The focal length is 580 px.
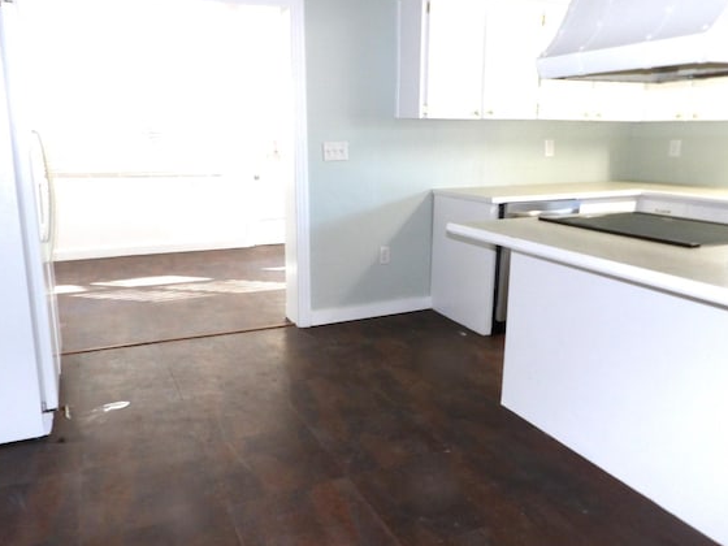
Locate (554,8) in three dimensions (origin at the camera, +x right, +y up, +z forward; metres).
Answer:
(1.22, 1.69, 3.71)

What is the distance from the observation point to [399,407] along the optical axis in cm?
272

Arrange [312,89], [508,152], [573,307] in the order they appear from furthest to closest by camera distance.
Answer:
[508,152] → [312,89] → [573,307]

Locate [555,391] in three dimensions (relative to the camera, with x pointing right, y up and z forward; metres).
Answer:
(0.77, -0.48, 2.35)

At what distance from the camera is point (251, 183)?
658cm

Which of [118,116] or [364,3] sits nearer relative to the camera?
[364,3]

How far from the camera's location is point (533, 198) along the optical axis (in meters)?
3.57

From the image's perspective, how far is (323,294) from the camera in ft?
12.6

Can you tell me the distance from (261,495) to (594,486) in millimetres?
1195

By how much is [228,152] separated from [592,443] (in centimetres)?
522

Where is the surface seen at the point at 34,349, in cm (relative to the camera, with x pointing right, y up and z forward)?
(-133, -31, 234)

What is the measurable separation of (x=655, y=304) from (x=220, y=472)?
1.64 m

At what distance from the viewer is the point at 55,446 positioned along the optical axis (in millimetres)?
2369

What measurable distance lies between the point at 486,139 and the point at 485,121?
0.13 meters

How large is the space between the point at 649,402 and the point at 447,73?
234cm

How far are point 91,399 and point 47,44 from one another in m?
4.22

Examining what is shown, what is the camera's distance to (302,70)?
3458 mm

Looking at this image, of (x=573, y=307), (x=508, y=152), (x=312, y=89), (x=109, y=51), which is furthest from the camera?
(x=109, y=51)

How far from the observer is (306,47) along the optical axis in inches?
136

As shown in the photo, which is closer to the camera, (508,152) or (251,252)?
(508,152)

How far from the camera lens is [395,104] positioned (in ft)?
12.4

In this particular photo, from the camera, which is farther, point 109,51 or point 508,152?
point 109,51

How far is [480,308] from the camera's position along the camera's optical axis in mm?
3661
